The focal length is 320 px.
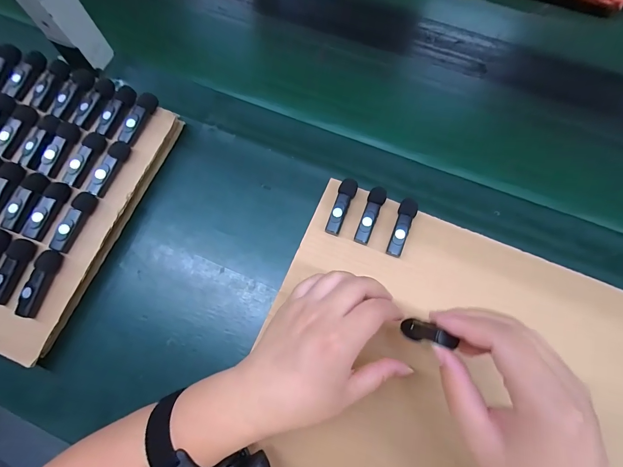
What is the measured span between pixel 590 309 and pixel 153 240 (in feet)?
1.49

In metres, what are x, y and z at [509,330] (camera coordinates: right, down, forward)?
(0.115, 0.057, 0.185)

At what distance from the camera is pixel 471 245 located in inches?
13.09

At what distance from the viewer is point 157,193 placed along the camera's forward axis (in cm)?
37.1

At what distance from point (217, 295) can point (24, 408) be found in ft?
0.66

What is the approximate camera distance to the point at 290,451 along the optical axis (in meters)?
0.29

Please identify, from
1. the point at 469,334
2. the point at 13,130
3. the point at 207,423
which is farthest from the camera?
the point at 13,130

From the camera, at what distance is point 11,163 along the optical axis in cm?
33.5

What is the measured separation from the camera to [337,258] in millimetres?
343

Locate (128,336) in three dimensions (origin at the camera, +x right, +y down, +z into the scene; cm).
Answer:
(-18.7, 10.5, 32.4)

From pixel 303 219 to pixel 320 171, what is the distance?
6.3 centimetres

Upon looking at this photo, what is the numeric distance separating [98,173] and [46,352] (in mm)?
187

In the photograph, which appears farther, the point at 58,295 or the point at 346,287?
the point at 58,295

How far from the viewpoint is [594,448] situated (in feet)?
0.51

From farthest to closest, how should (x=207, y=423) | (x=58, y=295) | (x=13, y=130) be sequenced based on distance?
(x=13, y=130) → (x=58, y=295) → (x=207, y=423)

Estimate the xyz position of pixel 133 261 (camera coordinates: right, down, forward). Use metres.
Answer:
(-0.195, 0.031, 0.348)

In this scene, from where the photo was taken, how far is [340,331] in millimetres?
216

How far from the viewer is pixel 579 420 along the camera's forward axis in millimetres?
155

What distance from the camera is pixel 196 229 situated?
1.166ft

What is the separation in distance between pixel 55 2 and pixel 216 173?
23.5 centimetres

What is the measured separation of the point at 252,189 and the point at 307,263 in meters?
0.10

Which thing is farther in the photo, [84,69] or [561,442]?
[84,69]

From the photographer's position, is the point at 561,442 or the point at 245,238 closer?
the point at 561,442
